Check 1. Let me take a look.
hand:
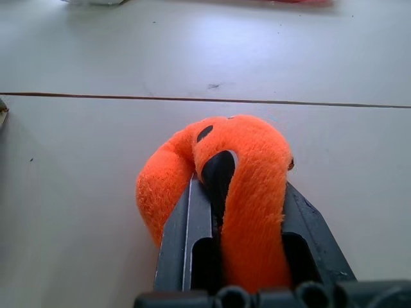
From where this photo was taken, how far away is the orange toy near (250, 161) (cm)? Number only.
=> 6.7
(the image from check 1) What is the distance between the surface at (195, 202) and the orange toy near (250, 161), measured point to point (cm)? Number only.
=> 2.0
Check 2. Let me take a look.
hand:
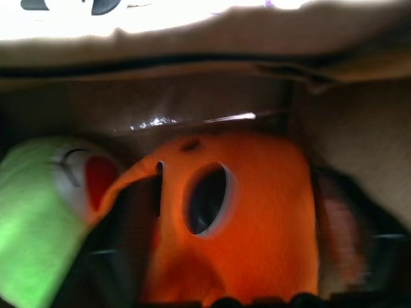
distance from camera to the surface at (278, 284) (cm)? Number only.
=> 8.3
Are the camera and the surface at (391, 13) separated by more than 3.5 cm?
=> yes
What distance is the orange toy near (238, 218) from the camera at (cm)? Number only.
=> 9.1
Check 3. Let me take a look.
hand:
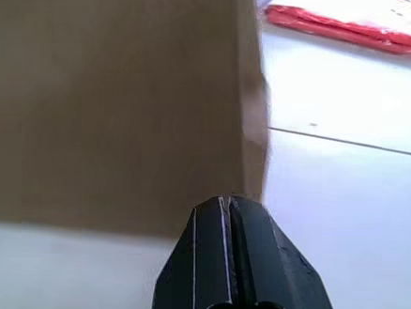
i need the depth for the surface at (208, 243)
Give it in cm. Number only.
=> 7.3
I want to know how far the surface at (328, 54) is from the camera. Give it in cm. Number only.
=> 38.5
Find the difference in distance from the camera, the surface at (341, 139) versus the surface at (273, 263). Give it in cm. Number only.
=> 21.3
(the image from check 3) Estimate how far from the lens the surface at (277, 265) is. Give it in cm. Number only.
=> 6.7
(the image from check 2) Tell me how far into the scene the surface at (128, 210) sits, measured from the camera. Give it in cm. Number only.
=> 8.2
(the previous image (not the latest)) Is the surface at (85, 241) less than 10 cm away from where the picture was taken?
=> yes
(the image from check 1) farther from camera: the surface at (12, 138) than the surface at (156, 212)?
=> yes
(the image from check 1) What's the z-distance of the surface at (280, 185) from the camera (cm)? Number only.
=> 6.6
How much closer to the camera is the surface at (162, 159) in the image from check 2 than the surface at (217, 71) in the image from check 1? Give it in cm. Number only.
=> 8.3
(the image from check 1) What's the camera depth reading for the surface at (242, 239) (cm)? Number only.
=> 6.1
